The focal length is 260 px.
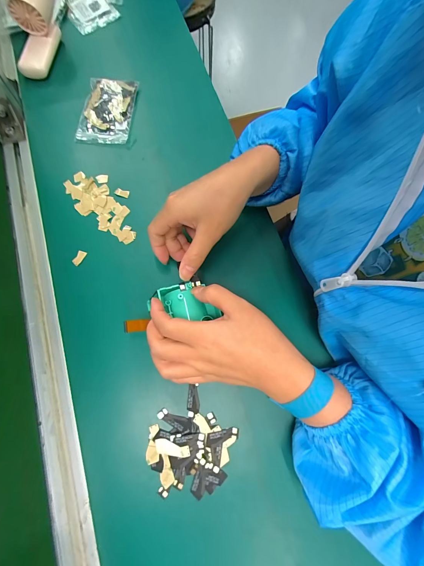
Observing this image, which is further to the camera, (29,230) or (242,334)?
(29,230)

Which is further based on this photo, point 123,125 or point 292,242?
point 123,125

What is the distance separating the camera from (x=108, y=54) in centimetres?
43.5

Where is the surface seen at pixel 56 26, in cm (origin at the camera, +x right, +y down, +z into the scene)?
(-24.5, -40.5, 39.8)

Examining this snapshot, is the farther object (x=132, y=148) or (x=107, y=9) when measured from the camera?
(x=107, y=9)

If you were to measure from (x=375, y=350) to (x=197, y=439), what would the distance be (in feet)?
0.64

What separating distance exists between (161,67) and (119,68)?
98 millimetres

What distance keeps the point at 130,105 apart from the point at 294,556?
0.58 m

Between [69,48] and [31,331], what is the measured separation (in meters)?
0.46

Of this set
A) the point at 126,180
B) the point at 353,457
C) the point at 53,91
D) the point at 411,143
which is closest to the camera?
the point at 411,143

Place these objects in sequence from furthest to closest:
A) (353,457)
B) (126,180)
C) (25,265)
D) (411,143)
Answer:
(126,180) → (25,265) → (353,457) → (411,143)

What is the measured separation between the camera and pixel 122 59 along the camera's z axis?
1.442 feet

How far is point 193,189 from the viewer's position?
26.8cm

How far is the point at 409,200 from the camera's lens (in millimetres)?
171

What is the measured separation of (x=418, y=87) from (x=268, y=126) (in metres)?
0.14

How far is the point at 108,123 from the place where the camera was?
38.2 cm

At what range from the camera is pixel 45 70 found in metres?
0.39

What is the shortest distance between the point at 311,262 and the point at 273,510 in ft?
0.86

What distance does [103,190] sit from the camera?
358mm

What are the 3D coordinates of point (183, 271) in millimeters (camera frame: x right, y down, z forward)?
(-32, -13, 285)

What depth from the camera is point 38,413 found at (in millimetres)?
289

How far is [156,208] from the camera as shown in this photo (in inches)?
14.45

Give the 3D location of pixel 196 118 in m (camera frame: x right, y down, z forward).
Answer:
(-0.027, -0.266, 0.422)
